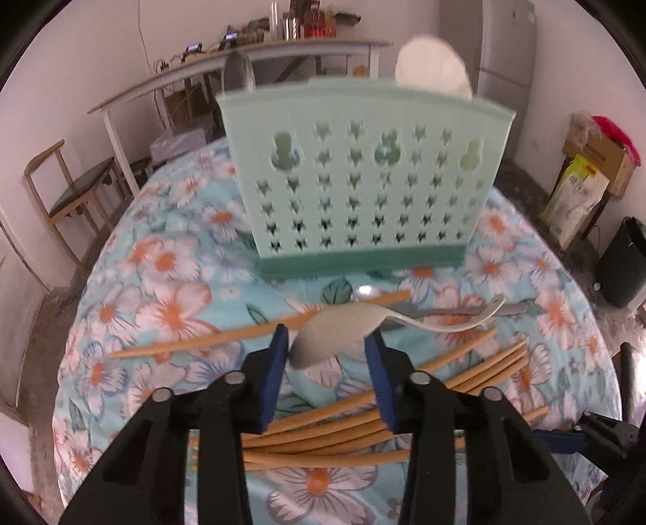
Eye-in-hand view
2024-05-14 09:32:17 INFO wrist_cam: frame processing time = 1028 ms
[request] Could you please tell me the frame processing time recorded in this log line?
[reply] 1028 ms
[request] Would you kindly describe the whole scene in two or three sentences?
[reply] A robot gripper with two dark fingers reaches over a table covered with a floral cloth, where a spoon and several wooden sticks lie in front of a pale green plastic basket with star-shaped holes. Behind the table are a wooden chair, a long white table with items on it, a fridge, a cardboard box and a dark bin.
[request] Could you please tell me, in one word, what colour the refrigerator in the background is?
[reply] Grey
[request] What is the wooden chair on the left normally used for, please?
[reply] Sitting on
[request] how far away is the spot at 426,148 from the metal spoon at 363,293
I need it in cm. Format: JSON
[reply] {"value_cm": 10.8}
